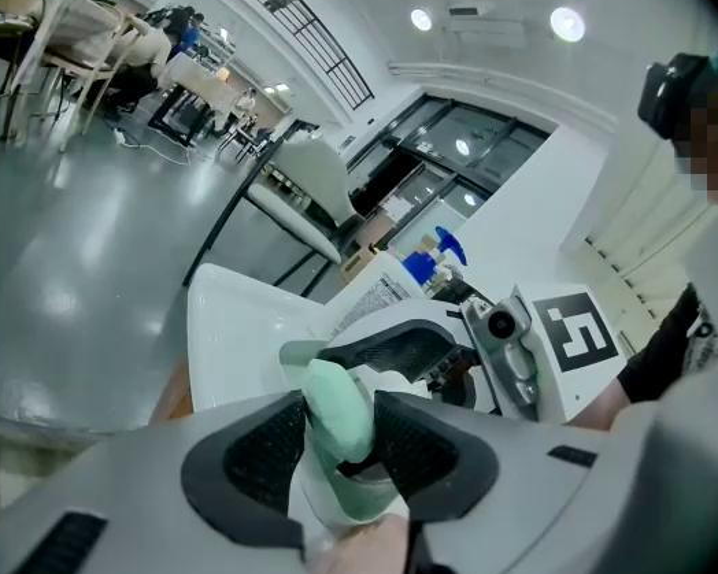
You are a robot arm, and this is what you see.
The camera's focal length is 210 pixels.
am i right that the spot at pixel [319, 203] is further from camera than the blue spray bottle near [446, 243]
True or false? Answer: true
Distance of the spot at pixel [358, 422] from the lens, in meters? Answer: 0.097 meters, roughly.
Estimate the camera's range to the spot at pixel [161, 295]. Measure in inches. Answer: 20.4 inches or so.
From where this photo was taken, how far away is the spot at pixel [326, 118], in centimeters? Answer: About 498.6 centimeters from the camera.
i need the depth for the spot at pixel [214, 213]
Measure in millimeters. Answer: Estimated at 1156 millimeters.
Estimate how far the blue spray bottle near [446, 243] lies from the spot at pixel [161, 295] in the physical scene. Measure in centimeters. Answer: I get 81.6 centimeters.
